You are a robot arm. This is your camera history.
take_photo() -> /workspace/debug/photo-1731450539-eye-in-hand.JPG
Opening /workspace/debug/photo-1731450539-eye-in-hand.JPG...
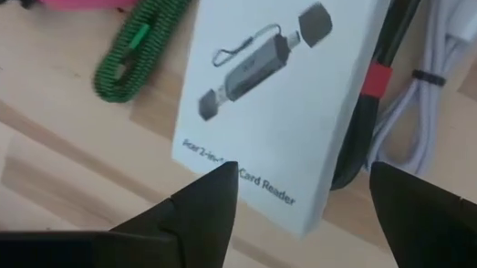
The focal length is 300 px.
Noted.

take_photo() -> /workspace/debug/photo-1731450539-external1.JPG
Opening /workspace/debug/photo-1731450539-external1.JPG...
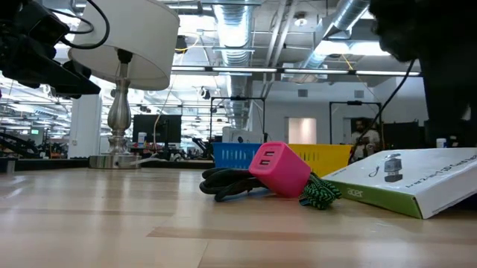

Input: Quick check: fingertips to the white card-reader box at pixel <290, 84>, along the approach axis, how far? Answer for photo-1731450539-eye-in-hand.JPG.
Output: 1.9 cm
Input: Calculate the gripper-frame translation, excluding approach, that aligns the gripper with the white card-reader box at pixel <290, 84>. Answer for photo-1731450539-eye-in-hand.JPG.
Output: left: 0.5 cm, then up: 2.8 cm
